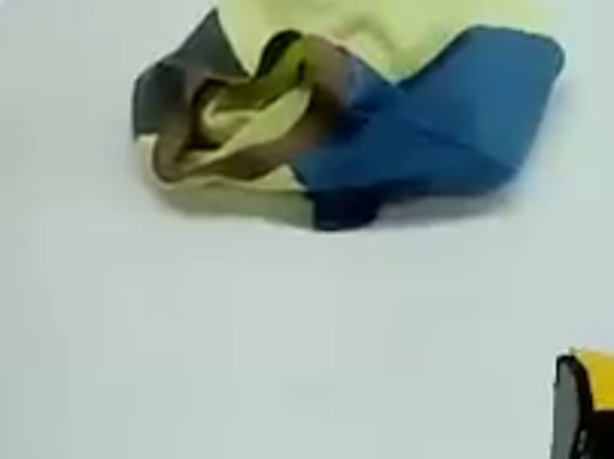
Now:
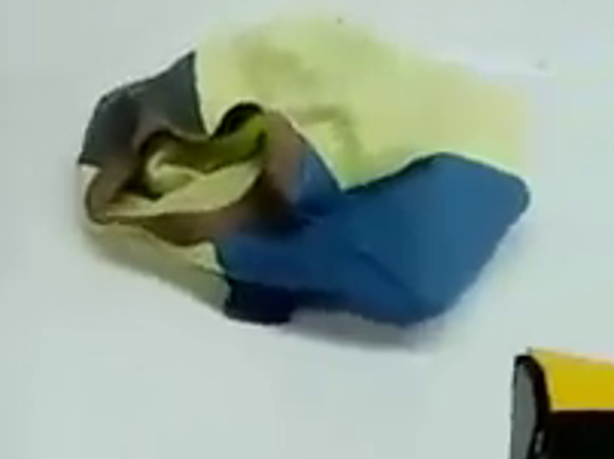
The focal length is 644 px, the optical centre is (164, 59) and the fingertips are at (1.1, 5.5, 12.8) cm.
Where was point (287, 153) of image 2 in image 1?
[332, 67]
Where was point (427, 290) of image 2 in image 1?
[492, 151]
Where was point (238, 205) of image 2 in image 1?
[300, 125]
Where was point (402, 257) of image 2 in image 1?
[462, 127]
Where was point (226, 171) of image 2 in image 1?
[278, 103]
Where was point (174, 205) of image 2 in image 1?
[239, 144]
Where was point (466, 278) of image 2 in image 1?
[525, 138]
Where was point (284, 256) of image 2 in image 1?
[354, 159]
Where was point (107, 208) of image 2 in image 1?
[175, 166]
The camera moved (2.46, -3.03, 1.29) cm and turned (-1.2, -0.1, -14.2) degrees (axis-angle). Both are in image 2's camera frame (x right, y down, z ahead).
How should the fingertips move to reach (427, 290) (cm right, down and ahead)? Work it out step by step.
In image 1: (492, 151)
Lens distortion: too large to triangulate
Depth ~ 27.2 cm
Right of the camera ~ 12.4 cm
Down from the camera ~ 10.9 cm
From the fingertips = (right, down, depth) - fingertips = (12.4, 10.9, 27.2) - (1.1, 5.5, 12.8) = (11.3, 5.4, 14.4) cm
Would the fingertips close on that exact spot? no
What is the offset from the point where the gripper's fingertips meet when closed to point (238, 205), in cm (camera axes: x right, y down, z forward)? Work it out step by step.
In image 1: (300, 125)
Lens distortion: small
Corrected for the turn = (300, 125) rotated by (1.2, 0.1, 14.2) degrees = (282, 143)
Shift in y = 143 - 205 = -62 px
Pixels from centre = 143 - 59 = 84 px
Depth = (focal length * move down - pixels from centre * move ahead) / shift = (644 * (-3.03) - 84 * 1.29) / (-62) = (-1951.32 - 108.36) / (-62) = -2059.68 / (-62) = 33.2 cm
Right of the camera ~ 3.9 cm
Down from the camera ~ 7.7 cm
From the fingertips = (right, down, depth) - fingertips = (3.9, 7.7, 33.2) - (1.1, 5.5, 12.8) = (2.8, 2.2, 20.4) cm
Would the fingertips close on that exact spot? no
